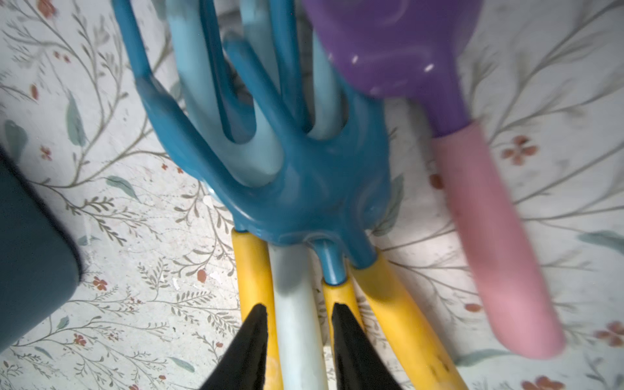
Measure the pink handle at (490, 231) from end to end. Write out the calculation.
Actual size ≈ 10.9 cm
Edge pixels: (453, 133), (538, 358)
Size in pixels = √((538 - 453)² + (358 - 133)²) = 241 px
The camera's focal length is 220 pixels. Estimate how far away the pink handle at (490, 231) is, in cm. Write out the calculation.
Distance = focal length × actual size / size in pixels = 220 × 10.9 / 241 = 10.0 cm
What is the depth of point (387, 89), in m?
0.080
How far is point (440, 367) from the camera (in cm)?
10.0
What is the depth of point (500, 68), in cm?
9.2
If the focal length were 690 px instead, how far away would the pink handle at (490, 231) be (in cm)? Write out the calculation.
Distance = focal length × actual size / size in pixels = 690 × 10.9 / 241 = 31.2 cm
